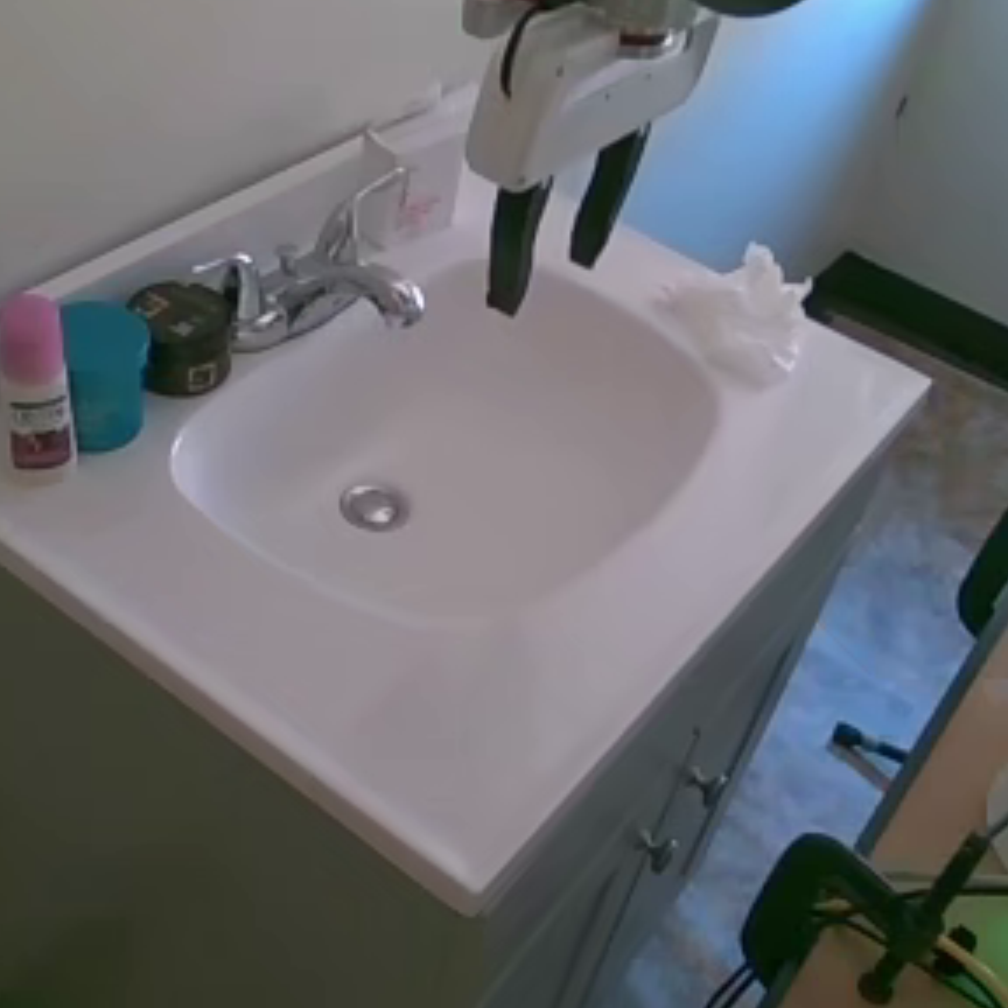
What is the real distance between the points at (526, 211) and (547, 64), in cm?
9.8
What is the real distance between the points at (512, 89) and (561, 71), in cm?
2.5
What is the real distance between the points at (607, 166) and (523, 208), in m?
0.100
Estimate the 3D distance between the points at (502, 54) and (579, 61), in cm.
3.9
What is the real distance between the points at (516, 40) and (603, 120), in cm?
10.2
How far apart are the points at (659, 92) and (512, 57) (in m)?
0.154
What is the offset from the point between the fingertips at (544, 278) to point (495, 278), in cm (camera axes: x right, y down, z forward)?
-3.2, 0.7, -4.1
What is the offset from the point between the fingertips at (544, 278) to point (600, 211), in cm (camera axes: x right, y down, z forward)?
3.4, -4.1, 0.3
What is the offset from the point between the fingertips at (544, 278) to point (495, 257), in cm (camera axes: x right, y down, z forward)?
-3.2, -0.3, -5.1
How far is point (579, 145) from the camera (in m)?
0.723
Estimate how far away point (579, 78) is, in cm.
69.0
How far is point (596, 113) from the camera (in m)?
0.721
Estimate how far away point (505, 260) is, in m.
0.769
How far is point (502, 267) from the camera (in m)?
0.774
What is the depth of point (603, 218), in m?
0.828
